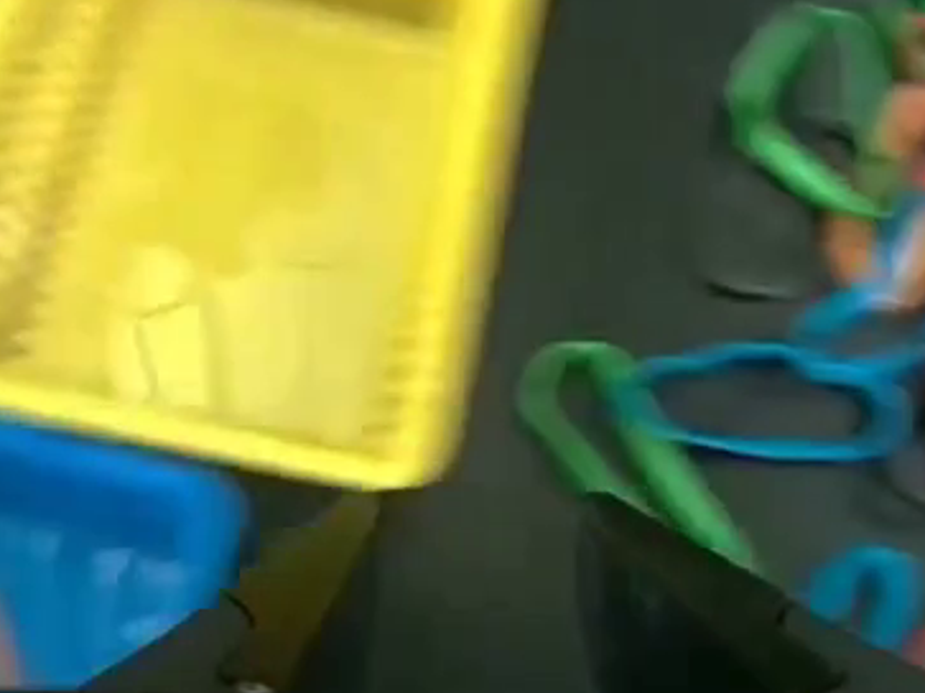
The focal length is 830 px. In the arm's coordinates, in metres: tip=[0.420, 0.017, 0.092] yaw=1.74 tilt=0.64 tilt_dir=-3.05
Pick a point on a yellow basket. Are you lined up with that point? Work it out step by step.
Yellow basket: pixel (166, 256)
Spot straight below the gripper: (428, 576)
Error right in the image ≈ -0.069 m
Error up in the image ≈ 0.081 m
Image right, in the arm's axes = (cos(yaw), sin(yaw)) = (cos(1.74), sin(1.74)) = (-0.168, 0.986)
Image up, in the arm's axes = (-sin(yaw), cos(yaw)) = (-0.986, -0.168)
Move = error right × image right + error up × image up = -0.069 × (-0.168, 0.986) + 0.081 × (-0.986, -0.168) = (-0.068, -0.082) m
New position = tip + move = (0.420, 0.017) + (-0.068, -0.082) = (0.352, -0.065) m
Distance to move = √((-0.068)² + (-0.082)²) = 0.107 m
Lined up (within 0.02 m)? 0.107 ≥ 0.02, so no
